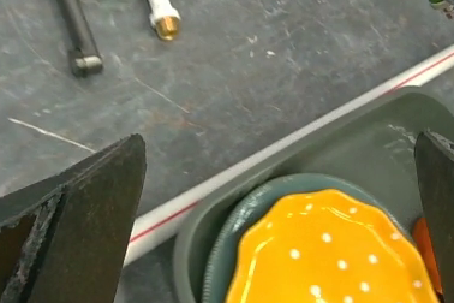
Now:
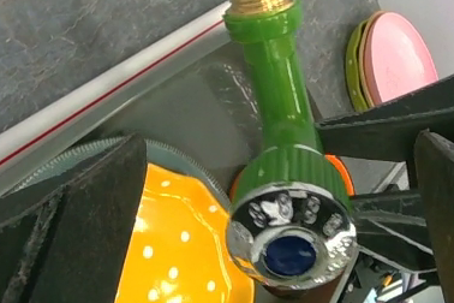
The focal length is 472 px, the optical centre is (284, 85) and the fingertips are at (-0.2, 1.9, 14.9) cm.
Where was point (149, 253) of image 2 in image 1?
[343, 265]
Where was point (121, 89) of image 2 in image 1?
[307, 136]
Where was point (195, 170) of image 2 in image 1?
[377, 204]
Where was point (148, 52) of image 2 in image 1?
[331, 115]
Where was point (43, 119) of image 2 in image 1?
[256, 157]
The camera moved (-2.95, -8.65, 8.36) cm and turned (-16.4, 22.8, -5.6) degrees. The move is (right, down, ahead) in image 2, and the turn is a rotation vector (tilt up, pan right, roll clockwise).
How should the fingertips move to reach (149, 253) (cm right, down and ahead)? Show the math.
In image 1: (343, 265)
Lens distortion: small
With the camera's turn undone = (343, 265) rotated by (16.4, -22.8, 5.6) degrees = (142, 120)
Parallax in y = 120 - 253 = -133 px
Pixels from centre = 120 - 85 = 35 px
Depth = (focal length · move down - pixels from centre · move ahead) / parallax = (472 · (-8.65) - 35 · 8.36) / (-133) = (-4082.8 - 292.6) / (-133) = -4375.4 / (-133) = 32.9 cm
Right of the camera = (x - centre x) · depth / focal length = (149 - 284) · 32.9 / 472 = -9.4 cm
Down from the camera = (y - centre y) · depth / focal length = (253 - 85) · 32.9 / 472 = 11.7 cm
From the fingertips = (right, down, depth) - fingertips = (-9.4, 11.7, 32.9) - (-0.2, 1.9, 14.9) = (-9.2, 9.8, 18.0) cm
Between the fingers? no
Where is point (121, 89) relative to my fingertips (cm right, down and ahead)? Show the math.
In image 1: (307, 136)
Lens distortion: small
With the camera's turn undone = (307, 136) rotated by (16.4, -22.8, 5.6) degrees = (112, -11)
Parallax in y = -11 - 89 = -100 px
Pixels from centre = -11 - 85 = -96 px
Depth = (focal length · move down - pixels from centre · move ahead) / parallax = (472 · (-8.65) - (-96) · 8.36) / (-100) = (-4082.8 - (-802.56)) / (-100) = -3280.24 / (-100) = 32.8 cm
Right of the camera = (x - centre x) · depth / focal length = (121 - 284) · 32.8 / 472 = -11.3 cm
Down from the camera = (y - centre y) · depth / focal length = (89 - 85) · 32.8 / 472 = 0.3 cm
From the fingertips = (right, down, depth) - fingertips = (-11.3, 0.3, 32.8) - (-0.2, 1.9, 14.9) = (-11.1, -1.6, 17.9) cm
Between the fingers? no
